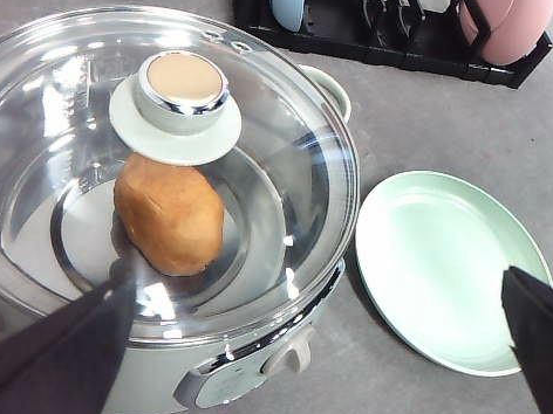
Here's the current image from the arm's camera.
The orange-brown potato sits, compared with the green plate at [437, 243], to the left in the photo.
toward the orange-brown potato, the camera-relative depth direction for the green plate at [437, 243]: closer
